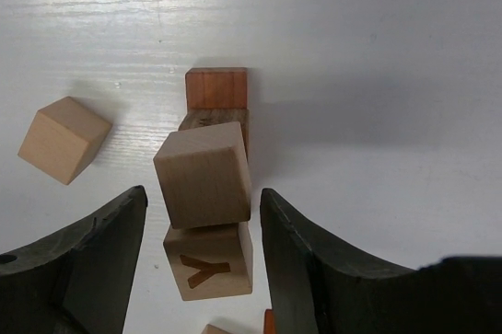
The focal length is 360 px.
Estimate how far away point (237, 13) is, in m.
0.175
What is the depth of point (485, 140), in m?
0.184
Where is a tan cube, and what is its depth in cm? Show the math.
Location: (66, 134)
Edges: (43, 170), (83, 106)
Span in the image = √((83 - 43)² + (170 - 106)²) = 75 px
Physical span ≈ 4.0 cm
Depth = focal length × physical span / span in the image = 360 × 4.0 / 75 = 19.2 cm
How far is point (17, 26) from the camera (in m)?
0.189
